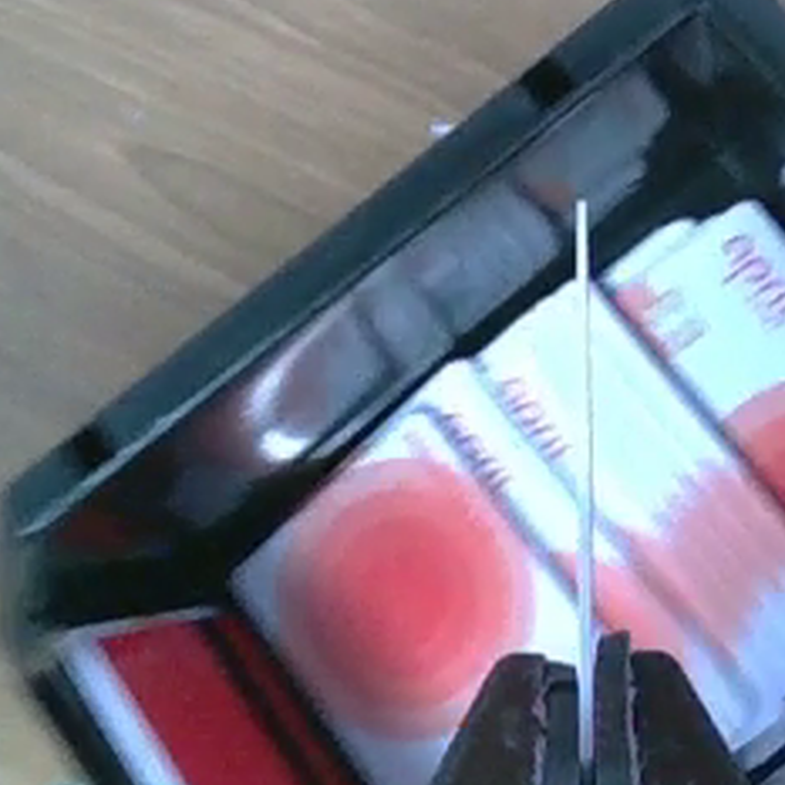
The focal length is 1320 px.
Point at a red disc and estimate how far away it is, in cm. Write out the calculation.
Position in the image: (409, 581)
Edges: (312, 686), (490, 508)
Apparent size = sqrt((490 - 312)^2 + (686 - 508)^2) = 252 px
Real size ≈ 5.0 cm
Distance from the camera = focal length * real size / apparent size = 1320 * 5.0 / 252 = 26.2 cm
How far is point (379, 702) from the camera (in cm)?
25.3
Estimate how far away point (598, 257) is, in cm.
26.3
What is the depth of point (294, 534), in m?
0.261
